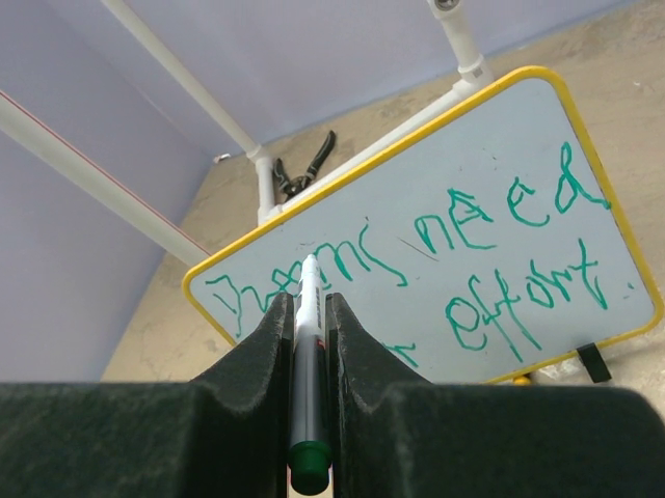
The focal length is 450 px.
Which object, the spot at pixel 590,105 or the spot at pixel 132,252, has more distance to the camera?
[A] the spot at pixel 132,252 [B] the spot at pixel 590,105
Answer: A
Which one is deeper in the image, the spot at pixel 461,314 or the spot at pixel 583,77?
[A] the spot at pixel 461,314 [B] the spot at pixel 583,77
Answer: B
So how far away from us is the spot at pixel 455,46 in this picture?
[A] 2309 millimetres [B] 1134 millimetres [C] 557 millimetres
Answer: C
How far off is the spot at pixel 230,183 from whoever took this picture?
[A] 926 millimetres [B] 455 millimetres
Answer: A
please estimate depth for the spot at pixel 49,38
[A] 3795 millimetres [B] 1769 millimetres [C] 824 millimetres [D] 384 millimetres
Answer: C
